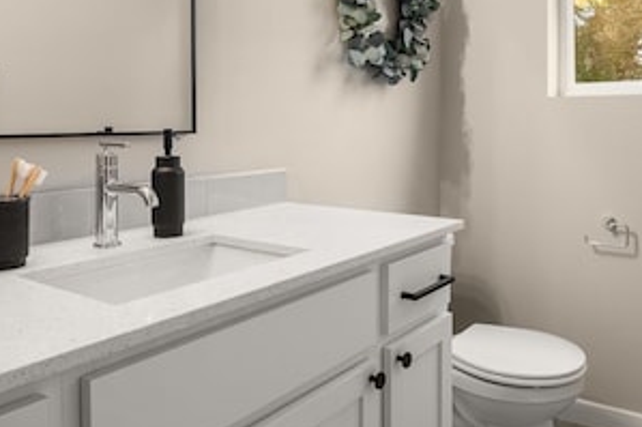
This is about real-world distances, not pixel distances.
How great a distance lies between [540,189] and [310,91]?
3.42 feet

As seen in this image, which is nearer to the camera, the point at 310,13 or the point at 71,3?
the point at 71,3

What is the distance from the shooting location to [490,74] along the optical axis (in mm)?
2487

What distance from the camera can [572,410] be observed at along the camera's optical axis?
8.07 ft

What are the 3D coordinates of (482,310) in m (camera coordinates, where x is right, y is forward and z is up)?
(0.69, 2.67, -0.40)

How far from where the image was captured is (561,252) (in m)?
2.39

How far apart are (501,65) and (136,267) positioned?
1730 mm

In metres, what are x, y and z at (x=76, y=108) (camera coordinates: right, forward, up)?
(-0.53, 1.41, 0.24)

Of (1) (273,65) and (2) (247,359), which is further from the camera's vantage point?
(1) (273,65)

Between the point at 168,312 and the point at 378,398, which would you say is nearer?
the point at 168,312

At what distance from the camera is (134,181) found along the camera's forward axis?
1.56 meters

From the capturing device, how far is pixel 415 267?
4.63 ft

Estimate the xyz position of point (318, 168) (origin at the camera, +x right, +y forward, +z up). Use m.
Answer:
(0.00, 2.08, 0.16)

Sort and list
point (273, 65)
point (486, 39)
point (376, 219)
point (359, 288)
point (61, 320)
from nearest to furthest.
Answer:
point (61, 320) → point (359, 288) → point (376, 219) → point (273, 65) → point (486, 39)

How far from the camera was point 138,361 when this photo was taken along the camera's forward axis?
862 millimetres

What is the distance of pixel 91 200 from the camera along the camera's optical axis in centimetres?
144

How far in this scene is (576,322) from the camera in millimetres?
2402

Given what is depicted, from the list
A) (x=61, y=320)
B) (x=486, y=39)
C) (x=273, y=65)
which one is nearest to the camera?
(x=61, y=320)

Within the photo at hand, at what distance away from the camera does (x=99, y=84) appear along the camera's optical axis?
1451 mm

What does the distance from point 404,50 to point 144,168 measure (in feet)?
3.64

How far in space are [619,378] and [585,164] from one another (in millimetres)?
809

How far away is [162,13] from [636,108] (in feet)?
5.46

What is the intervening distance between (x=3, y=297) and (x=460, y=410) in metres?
1.52
